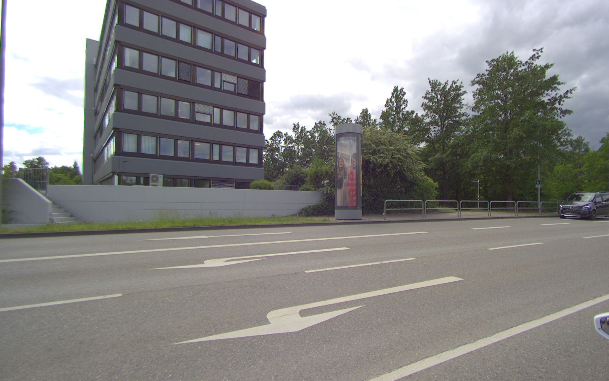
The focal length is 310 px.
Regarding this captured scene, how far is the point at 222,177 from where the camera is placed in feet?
98.4

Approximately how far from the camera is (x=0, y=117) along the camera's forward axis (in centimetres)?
964

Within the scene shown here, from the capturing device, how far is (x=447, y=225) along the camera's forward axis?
1325 centimetres

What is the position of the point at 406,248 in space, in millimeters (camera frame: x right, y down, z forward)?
(2565, 1370, 8009)

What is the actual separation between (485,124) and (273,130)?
5566 cm

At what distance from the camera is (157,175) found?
25.2 metres

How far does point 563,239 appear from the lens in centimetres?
1015

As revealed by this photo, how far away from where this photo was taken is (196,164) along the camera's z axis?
28.3 meters

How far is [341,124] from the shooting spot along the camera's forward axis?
16142 mm

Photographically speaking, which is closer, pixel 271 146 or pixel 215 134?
pixel 215 134

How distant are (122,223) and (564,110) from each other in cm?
3842

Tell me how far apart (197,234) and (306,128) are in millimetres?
57300

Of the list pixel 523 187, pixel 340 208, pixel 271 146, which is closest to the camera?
pixel 340 208

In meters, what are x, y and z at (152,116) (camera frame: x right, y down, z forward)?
(-12.98, -6.19, 26.18)

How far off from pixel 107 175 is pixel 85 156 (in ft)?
74.5

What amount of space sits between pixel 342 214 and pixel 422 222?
384 cm

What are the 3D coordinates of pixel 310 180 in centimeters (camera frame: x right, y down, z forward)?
(27, -83, 2132)

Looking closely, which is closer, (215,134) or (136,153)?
(136,153)

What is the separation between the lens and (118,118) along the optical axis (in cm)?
2471

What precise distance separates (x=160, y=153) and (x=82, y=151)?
1080 inches

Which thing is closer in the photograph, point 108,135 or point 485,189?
point 108,135

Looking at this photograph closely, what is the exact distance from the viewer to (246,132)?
103 feet

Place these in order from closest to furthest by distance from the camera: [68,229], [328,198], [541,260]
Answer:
[541,260] → [68,229] → [328,198]
